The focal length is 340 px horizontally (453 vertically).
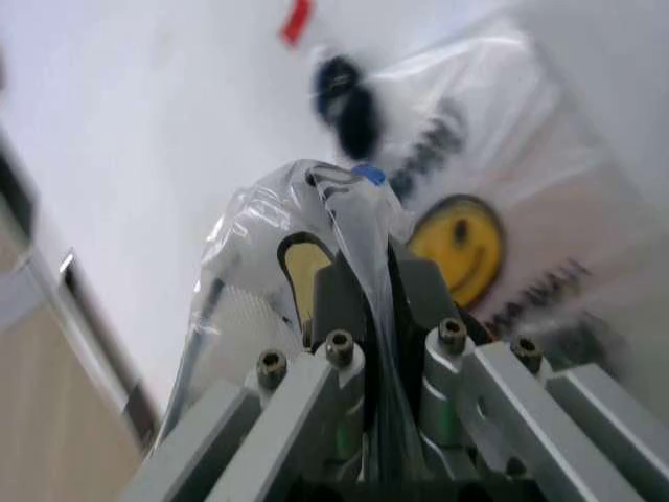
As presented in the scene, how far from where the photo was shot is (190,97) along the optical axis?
0.515 metres

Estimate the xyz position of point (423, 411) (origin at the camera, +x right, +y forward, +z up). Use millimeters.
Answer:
(26, 97, -34)

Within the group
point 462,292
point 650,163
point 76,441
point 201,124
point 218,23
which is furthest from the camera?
point 76,441

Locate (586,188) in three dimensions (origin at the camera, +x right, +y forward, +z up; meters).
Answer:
(0.204, 0.269, 0.040)

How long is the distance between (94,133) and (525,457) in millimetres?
815

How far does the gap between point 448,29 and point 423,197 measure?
0.123m

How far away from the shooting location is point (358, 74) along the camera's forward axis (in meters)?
0.360

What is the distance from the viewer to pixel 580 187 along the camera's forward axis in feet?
0.892

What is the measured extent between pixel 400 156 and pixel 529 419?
1.040 ft

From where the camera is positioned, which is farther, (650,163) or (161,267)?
(161,267)

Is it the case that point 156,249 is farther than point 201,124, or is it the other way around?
point 156,249

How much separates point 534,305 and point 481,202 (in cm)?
9.0

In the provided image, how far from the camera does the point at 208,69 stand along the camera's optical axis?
0.484 meters

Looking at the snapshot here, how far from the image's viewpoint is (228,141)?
501mm

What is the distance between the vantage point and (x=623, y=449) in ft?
0.206

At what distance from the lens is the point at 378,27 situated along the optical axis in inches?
14.00

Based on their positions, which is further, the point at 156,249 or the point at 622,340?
the point at 156,249

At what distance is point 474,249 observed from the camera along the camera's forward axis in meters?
0.347

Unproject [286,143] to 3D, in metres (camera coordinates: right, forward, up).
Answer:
(-0.060, 0.451, 0.111)

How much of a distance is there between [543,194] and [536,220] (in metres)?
0.019

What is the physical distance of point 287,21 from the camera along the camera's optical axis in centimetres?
40.5

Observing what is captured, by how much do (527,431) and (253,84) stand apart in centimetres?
45.9

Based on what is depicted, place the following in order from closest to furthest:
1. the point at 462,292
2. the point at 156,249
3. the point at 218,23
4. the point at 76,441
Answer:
the point at 462,292, the point at 218,23, the point at 156,249, the point at 76,441
